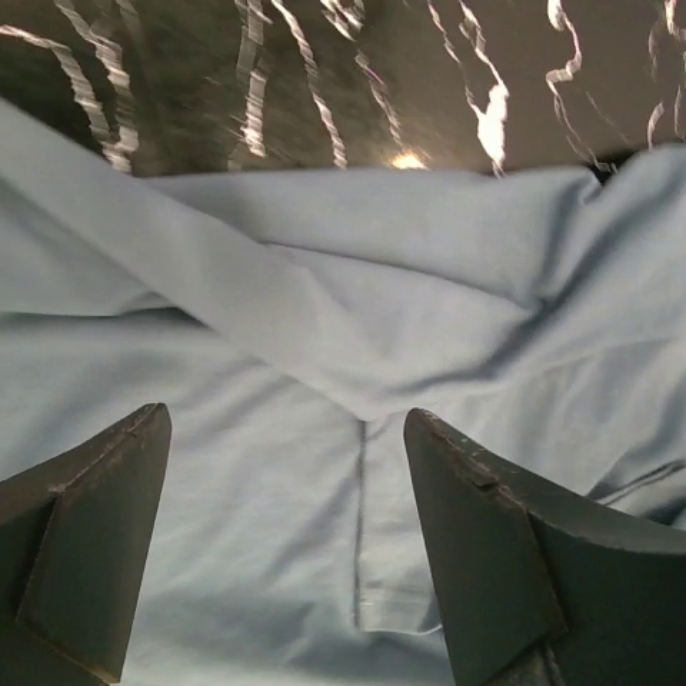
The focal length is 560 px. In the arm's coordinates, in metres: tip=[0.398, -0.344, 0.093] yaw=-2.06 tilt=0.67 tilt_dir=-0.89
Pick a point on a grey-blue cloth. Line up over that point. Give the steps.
Grey-blue cloth: pixel (29, 292)
Going straight down, the gripper lands at: (228, 347)
Gap right in the picture ≈ -0.071 m
Gap up in the picture ≈ 0.025 m
Picture right, in the arm's axes = (cos(yaw), sin(yaw)) = (cos(-2.06), sin(-2.06)) = (-0.470, -0.883)
Picture up, in the arm's axes = (-sin(yaw), cos(yaw)) = (0.883, -0.470)
Move = gap right × picture right + gap up × picture up = -0.071 × (-0.470, -0.883) + 0.025 × (0.883, -0.470) = (0.055, 0.051) m
New position = tip + move = (0.398, -0.344) + (0.055, 0.051) = (0.453, -0.293) m
Distance to move = √(0.055² + 0.051²) = 0.075 m
Already lined up (within 0.02 m)? 0.075 ≥ 0.02, so no
